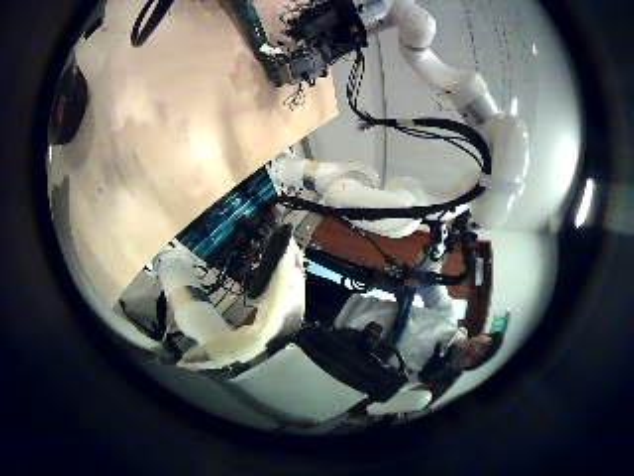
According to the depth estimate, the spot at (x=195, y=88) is two hundred twenty-two millimetres from the camera.
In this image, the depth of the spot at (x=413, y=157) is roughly one thousand forty-seven millimetres.
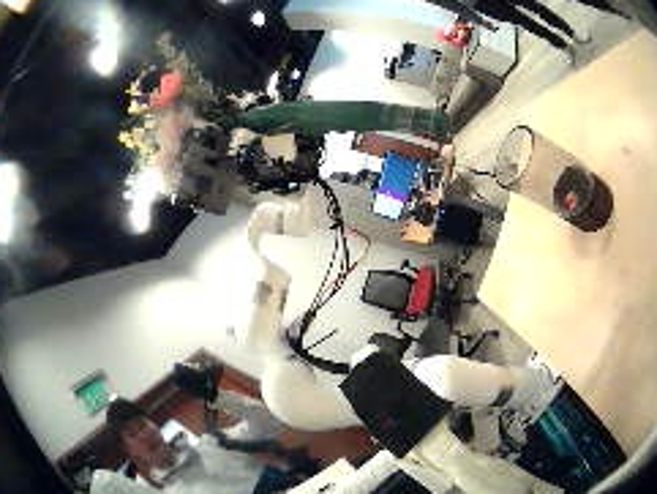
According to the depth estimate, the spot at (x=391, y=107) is one hundred sixty-one millimetres from the camera.
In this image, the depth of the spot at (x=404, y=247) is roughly two thousand six hundred twenty-nine millimetres.
